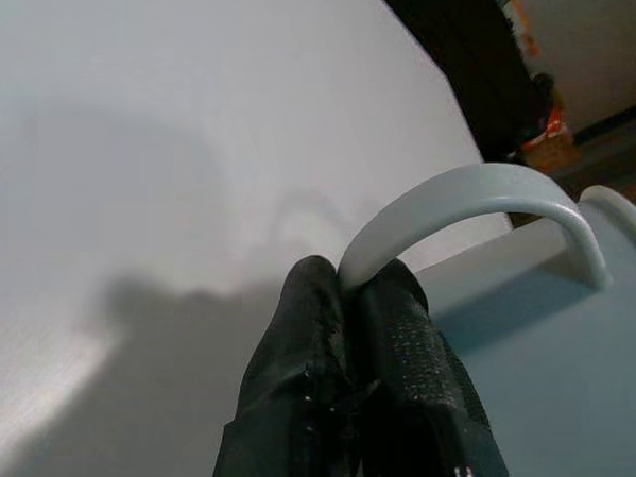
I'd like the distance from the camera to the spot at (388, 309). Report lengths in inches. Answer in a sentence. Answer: In camera coordinates, the spot at (388, 309) has a depth of 2.8 in.
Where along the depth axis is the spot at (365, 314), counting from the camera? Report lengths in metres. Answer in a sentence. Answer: The spot at (365, 314) is at a depth of 0.073 m.
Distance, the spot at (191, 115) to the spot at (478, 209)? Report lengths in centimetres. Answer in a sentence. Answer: The distance of the spot at (191, 115) from the spot at (478, 209) is about 12.1 cm.
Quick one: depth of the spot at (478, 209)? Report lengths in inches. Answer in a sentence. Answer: Along the camera's viewing axis, the spot at (478, 209) is 2.8 in out.
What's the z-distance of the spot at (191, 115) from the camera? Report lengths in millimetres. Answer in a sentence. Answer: The spot at (191, 115) has a depth from the camera of 159 mm.
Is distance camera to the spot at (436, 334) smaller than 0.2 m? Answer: yes
